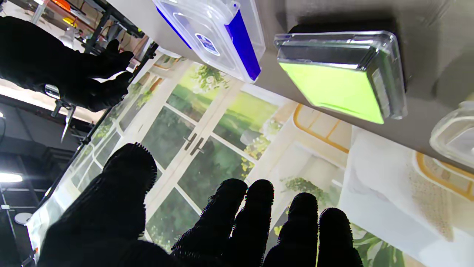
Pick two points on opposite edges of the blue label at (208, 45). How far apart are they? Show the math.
Physical span ≈ 5.2 cm
Edges: (196, 33), (219, 55)
Span in the image = √((219 − 196)² + (55 − 33)²) = 32 px
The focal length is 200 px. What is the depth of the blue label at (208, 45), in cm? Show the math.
Depth = focal length × physical span / span in the image = 200 × 5.2 / 32 = 32.5 cm
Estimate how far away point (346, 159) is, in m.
0.476
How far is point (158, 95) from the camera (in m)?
0.897
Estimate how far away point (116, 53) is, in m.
0.303
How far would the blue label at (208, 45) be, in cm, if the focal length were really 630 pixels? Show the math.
Depth = focal length × physical span / span in the image = 630 × 5.2 / 32 = 102.4 cm
